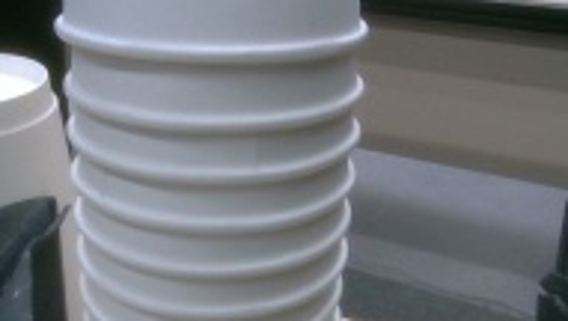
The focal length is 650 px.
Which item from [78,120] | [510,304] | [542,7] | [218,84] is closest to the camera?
[218,84]

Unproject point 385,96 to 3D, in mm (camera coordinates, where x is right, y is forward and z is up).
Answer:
(242, 1593, 153)

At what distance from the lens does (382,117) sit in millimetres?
1617

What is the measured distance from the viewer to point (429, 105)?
1.55 m

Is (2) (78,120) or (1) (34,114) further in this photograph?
(1) (34,114)

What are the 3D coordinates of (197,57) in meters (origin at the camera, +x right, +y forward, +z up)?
(-0.020, 0.147, 0.023)

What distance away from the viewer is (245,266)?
0.558 feet

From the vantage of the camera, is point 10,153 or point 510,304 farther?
point 510,304

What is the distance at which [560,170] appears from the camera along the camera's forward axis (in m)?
1.49

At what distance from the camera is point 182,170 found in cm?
15.8

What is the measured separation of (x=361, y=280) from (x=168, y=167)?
161.9cm

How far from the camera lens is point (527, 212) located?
2.09m

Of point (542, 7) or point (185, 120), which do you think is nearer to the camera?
point (185, 120)

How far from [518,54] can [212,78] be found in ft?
4.59

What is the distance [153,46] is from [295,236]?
63 mm

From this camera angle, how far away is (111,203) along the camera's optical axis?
170mm

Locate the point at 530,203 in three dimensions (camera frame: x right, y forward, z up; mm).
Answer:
(799, 2149, -142)

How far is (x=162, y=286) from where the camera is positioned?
172 millimetres

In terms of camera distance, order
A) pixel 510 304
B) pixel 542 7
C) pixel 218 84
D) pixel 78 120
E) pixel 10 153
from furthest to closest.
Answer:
pixel 510 304 → pixel 542 7 → pixel 10 153 → pixel 78 120 → pixel 218 84

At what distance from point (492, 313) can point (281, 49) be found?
159.2 cm

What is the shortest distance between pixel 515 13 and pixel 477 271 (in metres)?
0.98

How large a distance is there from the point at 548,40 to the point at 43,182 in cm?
136.7

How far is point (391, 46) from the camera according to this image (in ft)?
5.05
